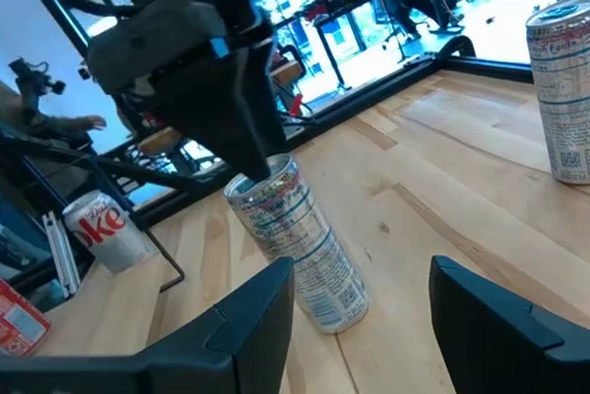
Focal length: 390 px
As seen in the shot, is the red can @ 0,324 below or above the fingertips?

below

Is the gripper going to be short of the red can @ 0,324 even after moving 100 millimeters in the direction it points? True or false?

true

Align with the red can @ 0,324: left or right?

left

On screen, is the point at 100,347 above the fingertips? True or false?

false

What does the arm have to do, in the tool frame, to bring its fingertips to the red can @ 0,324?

left: 329 millimeters / down: 170 millimeters / forward: 206 millimeters

